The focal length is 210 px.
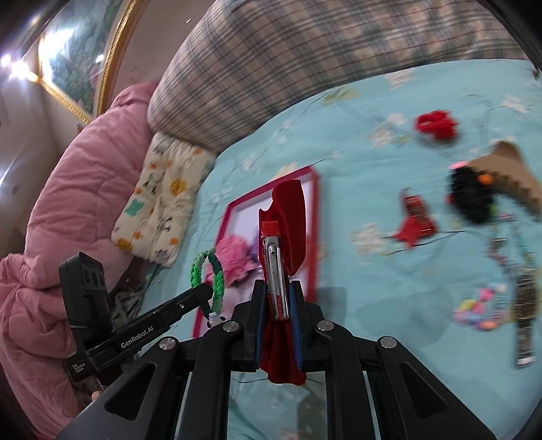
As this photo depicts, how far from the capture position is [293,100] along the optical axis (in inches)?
16.96

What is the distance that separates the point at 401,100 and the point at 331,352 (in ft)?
1.254

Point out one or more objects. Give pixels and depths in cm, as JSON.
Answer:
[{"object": "red bow", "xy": [288, 217], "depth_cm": 11.8}]

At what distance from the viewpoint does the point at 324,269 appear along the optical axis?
9.86 inches

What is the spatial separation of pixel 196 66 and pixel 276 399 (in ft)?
2.216

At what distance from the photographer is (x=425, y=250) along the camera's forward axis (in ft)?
0.587

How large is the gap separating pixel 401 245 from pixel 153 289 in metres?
0.685

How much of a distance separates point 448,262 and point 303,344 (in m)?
0.181

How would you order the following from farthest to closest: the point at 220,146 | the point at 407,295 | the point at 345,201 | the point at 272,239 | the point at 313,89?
the point at 220,146 → the point at 313,89 → the point at 345,201 → the point at 407,295 → the point at 272,239

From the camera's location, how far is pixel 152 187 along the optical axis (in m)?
0.612

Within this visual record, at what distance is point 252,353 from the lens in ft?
0.217

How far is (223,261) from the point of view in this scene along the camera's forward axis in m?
0.319

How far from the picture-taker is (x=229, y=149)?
2.013 feet

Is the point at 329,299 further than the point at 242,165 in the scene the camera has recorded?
No

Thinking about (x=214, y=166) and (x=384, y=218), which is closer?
(x=384, y=218)

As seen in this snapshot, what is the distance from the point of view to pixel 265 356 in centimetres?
10.5

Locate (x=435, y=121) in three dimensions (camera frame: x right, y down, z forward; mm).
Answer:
(216, -149, 190)

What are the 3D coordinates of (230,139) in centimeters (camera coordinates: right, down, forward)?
(-14.1, -29.2, 60.2)
